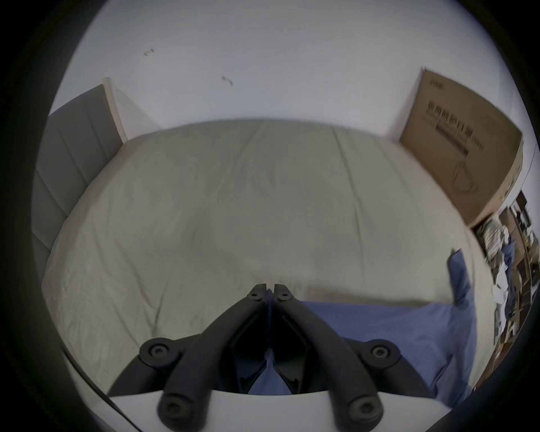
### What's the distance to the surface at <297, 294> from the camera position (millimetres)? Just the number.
190

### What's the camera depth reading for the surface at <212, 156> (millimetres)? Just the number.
378

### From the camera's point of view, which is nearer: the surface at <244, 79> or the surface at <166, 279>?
surface at <166, 279>

